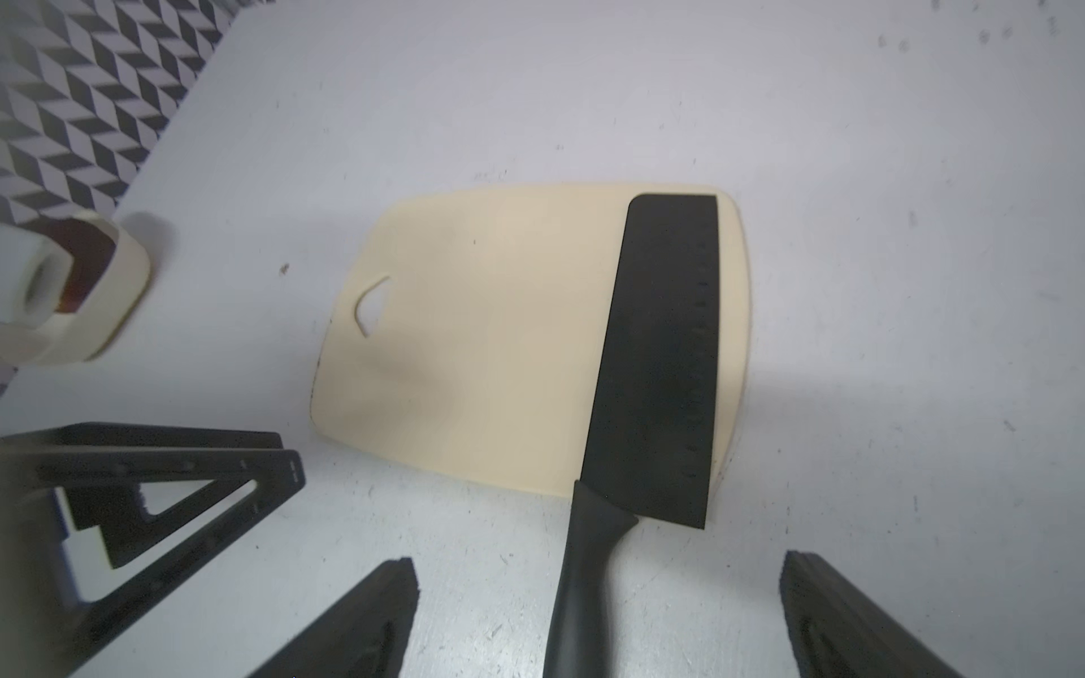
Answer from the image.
the blade seen at <646, 467> major axis length:
0.18 m
estimated width of the blade seen at <646, 467>:
0.06 m
measured distance the blade seen at <646, 467> to the cutting board seen at <461, 391>:
0.12 m
sensor-to-cutting board distance:
0.24 m
the blade seen at <646, 467> depth from viewpoint:
0.19 m
